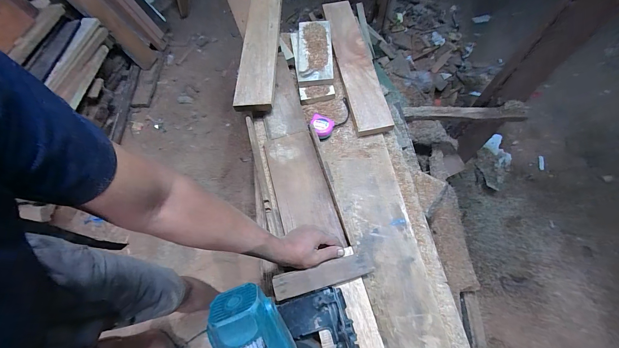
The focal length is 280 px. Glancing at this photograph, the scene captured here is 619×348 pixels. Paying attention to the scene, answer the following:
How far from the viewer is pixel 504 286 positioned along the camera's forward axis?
4.577 feet

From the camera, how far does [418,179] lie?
34.85 inches

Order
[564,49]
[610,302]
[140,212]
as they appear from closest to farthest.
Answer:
[140,212] → [564,49] → [610,302]

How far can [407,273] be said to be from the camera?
0.623 metres

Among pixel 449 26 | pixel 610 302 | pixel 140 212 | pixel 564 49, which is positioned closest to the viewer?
pixel 140 212

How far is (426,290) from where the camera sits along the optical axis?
60.8cm

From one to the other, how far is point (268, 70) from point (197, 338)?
109.2 cm

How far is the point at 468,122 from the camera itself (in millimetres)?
1234

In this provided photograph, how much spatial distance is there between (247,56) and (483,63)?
6.256 feet

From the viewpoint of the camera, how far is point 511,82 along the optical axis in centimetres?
97.5

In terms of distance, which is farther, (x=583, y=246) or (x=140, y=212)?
(x=583, y=246)

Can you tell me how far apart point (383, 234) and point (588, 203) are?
1.588m

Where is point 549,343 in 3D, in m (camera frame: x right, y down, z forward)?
(1.108, 0.786, 1.276)

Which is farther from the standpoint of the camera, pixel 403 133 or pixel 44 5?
pixel 44 5

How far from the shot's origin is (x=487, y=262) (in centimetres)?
144.2

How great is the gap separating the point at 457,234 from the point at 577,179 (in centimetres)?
107.6

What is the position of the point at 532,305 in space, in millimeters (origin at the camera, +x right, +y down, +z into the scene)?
(1085, 638, 1341)

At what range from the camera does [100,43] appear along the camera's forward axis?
151.5 centimetres

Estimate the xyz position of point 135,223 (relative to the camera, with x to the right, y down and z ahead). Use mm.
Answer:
(-217, 62, 343)

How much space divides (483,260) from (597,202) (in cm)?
72.2

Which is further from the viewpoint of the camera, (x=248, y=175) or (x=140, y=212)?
(x=248, y=175)

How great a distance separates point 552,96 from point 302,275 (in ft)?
7.292

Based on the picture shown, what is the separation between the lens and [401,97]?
1.332m
